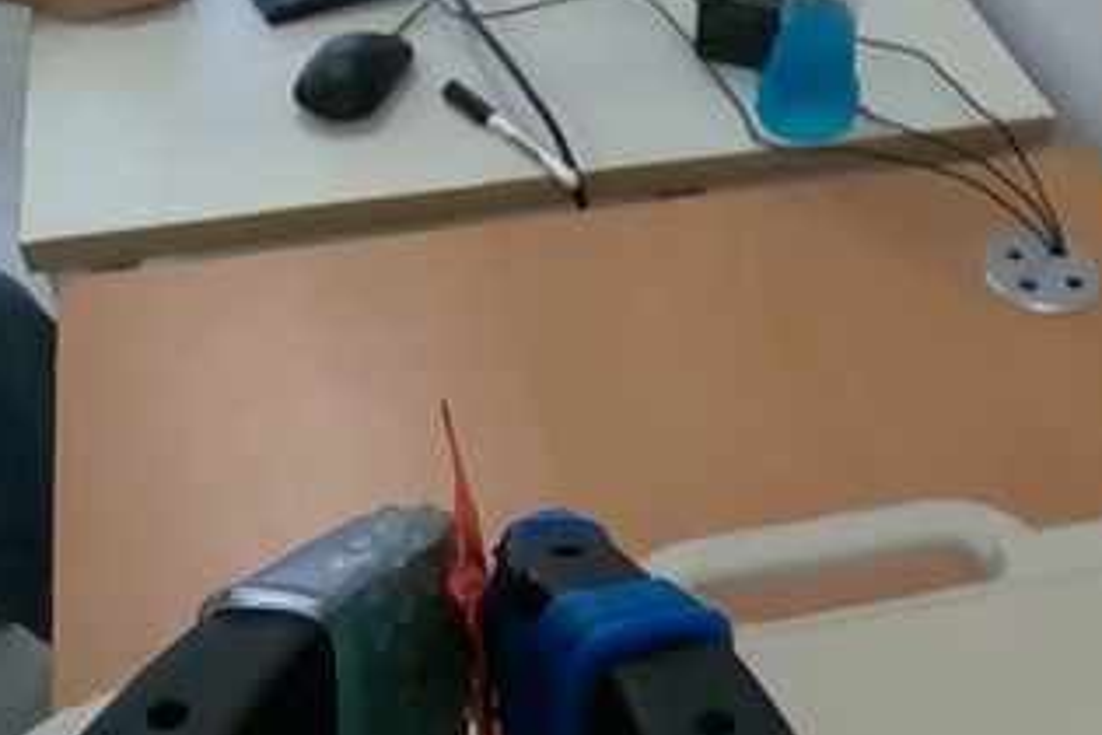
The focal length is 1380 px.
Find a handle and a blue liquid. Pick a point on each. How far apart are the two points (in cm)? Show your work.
Handle: at (981, 537), depth ≈ 44.3 cm
Blue liquid: at (809, 85), depth ≈ 90.5 cm
Difference across the image ≈ 29.7 cm
Depth difference = 90.5 − 44.3 = 46.2 cm
Distance = √(difference across the image² + depth difference²) = √(29.7² + 46.2²) = 54.9 cm
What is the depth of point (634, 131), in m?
0.918
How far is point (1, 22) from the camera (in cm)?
229.6
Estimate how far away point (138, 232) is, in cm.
85.1
